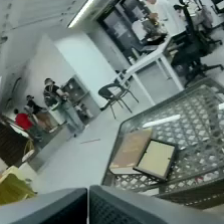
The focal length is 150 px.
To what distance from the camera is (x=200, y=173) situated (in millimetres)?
395

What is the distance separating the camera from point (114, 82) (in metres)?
4.267

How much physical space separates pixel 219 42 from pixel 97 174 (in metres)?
3.485

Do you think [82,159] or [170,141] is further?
[82,159]

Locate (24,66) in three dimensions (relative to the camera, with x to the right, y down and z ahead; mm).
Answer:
(-2898, -1549, 4439)

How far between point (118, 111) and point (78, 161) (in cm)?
147.3

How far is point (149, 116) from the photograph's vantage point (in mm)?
886

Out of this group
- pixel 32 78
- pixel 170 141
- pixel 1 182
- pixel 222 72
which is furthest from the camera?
pixel 32 78

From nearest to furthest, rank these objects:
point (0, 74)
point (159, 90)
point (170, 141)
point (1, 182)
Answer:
point (170, 141) → point (1, 182) → point (159, 90) → point (0, 74)

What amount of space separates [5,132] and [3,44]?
3462 mm

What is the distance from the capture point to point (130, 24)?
484.2 cm

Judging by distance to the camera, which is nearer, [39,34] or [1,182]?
[1,182]

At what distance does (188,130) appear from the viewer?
0.580 m

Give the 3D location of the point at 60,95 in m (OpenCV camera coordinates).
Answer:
(-1.210, -0.387, 3.442)

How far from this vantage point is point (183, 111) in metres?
0.707

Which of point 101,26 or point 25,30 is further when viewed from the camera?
point 101,26

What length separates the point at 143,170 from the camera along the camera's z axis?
472mm

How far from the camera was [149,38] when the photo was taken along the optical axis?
2914mm

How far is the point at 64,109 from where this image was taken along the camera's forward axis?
3.597 m

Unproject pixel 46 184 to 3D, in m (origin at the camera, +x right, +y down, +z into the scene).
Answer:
(-1.162, 1.340, 2.441)

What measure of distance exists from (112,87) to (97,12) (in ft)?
10.539

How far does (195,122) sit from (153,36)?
9.246 ft

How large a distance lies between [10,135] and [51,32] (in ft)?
12.850
